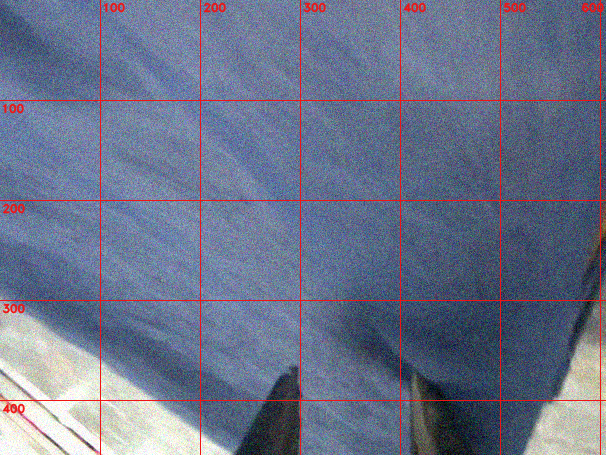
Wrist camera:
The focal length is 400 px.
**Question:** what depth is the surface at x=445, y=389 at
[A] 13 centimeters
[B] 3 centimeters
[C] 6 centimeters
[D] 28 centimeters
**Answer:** A

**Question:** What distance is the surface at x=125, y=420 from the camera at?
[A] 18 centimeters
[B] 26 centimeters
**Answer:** B

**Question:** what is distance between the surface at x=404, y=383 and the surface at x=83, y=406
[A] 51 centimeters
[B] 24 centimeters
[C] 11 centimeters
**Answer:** B

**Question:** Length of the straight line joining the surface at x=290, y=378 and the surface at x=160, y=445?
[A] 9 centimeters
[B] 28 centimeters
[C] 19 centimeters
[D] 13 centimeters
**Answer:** C

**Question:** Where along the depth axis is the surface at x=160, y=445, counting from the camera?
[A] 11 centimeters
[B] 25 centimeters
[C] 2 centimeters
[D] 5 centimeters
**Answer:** B

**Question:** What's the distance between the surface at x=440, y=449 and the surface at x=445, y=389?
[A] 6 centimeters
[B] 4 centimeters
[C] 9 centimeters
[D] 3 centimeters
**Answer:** A

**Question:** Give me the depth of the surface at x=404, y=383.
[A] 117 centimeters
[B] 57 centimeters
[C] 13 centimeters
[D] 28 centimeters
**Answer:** C

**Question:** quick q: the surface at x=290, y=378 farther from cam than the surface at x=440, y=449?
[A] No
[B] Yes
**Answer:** B

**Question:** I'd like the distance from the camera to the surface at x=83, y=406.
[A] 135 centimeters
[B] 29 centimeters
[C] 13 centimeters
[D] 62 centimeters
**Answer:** B

